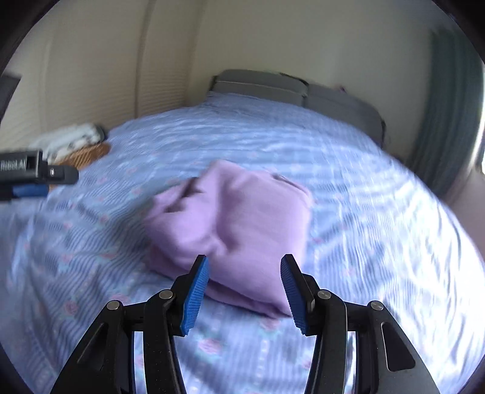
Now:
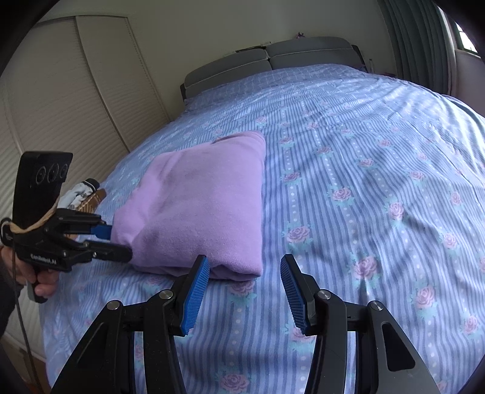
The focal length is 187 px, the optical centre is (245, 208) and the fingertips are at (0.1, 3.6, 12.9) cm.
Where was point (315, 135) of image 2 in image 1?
[339, 208]
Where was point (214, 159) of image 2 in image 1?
[283, 203]
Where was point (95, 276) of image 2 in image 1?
[88, 251]
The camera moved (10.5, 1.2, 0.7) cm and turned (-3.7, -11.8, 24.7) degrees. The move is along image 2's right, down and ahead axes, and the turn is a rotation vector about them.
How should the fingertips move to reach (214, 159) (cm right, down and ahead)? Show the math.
Same point in image 1: (283, 203)
Lens distortion: small
Corrected for the turn = (283, 203) rotated by (3.7, 11.8, -24.7) degrees = (316, 165)
Disparity in x = 316 - 214 = 102 px
Pixels from centre = 316 - 245 = 71 px
Depth = (focal length * move right - pixels from centre * move ahead) / disparity = (187 * 10.5 - 71 * 0.7) / 102 = (1963.5 - 49.7) / 102 = 1913.8 / 102 = 18.8 cm
Right of the camera = (x - centre x) * depth / focal length = (214 - 245) * 18.8 / 187 = -3.1 cm
Down from the camera = (y - centre y) * depth / focal length = (159 - 208) * 18.8 / 187 = -4.9 cm
Offset = (right, down, depth) - fingertips = (-3.1, -4.9, 18.8) - (0.1, 3.6, 12.9) = (-3.2, -8.5, 5.9) cm
Would closing now pinch that exact spot? no
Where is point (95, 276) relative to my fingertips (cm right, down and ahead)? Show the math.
Same point in image 1: (88, 251)
Lens distortion: too large to triangulate
Depth by eye: about 20.3 cm
Right of the camera: about -22.9 cm
Down from the camera: about 10.4 cm
Offset = (right, down, depth) - fingertips = (-22.9, 10.4, 20.3) - (0.1, 3.6, 12.9) = (-23.0, 6.8, 7.4) cm
Would closing now pinch that exact spot? no
